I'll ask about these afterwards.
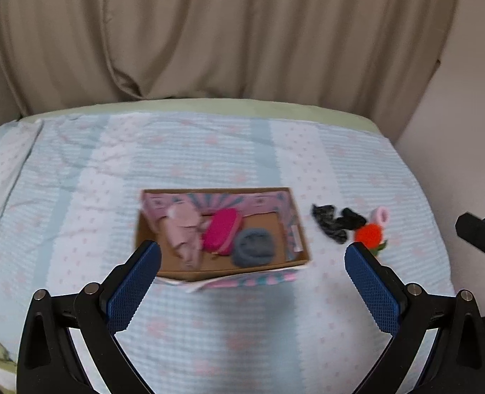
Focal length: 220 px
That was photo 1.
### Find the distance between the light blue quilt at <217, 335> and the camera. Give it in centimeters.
The camera depth at the light blue quilt at <217, 335> is 31 centimetres.

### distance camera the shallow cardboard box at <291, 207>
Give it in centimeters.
The distance between the lens and the shallow cardboard box at <291, 207> is 42 centimetres.

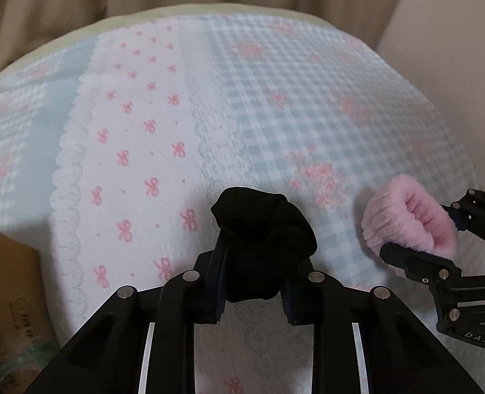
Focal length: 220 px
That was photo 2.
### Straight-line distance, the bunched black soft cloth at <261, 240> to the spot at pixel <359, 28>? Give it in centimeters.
The estimated distance from the spot at pixel <359, 28> to the bunched black soft cloth at <261, 240> is 61 centimetres.

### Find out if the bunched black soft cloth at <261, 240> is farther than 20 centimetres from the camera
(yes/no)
no

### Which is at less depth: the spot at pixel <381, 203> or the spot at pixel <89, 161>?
Of the spot at pixel <89, 161> and the spot at pixel <381, 203>, the one nearer the lens is the spot at pixel <381, 203>.

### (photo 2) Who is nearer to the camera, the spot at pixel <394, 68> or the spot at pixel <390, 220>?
Of the spot at pixel <394, 68> and the spot at pixel <390, 220>, the shallower in depth is the spot at pixel <390, 220>.

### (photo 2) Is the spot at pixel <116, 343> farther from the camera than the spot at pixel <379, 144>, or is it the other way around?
Between the spot at pixel <379, 144> and the spot at pixel <116, 343>, the one that lies farther from the camera is the spot at pixel <379, 144>.

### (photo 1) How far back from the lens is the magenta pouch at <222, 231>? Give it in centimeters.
The z-distance from the camera to the magenta pouch at <222, 231> is 41 centimetres.

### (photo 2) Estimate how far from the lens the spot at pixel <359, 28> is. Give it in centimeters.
In camera coordinates, the spot at pixel <359, 28> has a depth of 38 centimetres.

